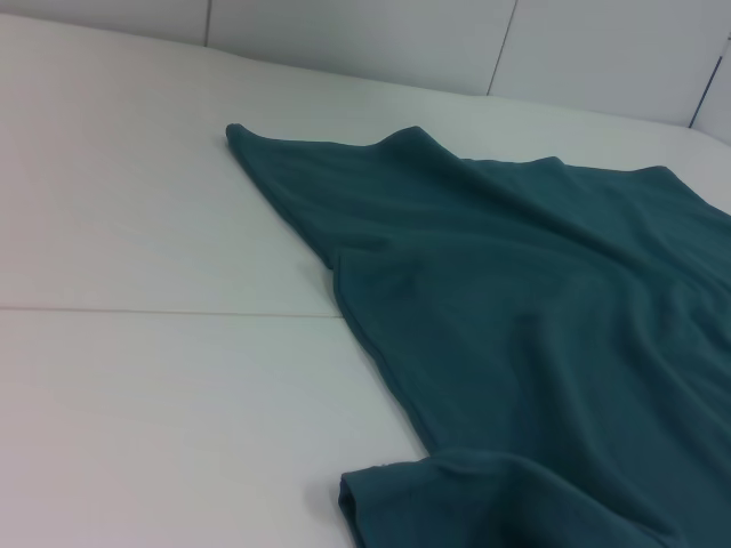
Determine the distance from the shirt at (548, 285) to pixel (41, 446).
0.319 meters
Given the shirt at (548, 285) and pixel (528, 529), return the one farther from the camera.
the shirt at (548, 285)
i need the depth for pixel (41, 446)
0.247 meters
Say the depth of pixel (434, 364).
0.347 meters
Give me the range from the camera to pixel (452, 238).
0.491 meters
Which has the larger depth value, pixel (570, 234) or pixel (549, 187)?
pixel (549, 187)
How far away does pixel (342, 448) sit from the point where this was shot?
0.280 meters
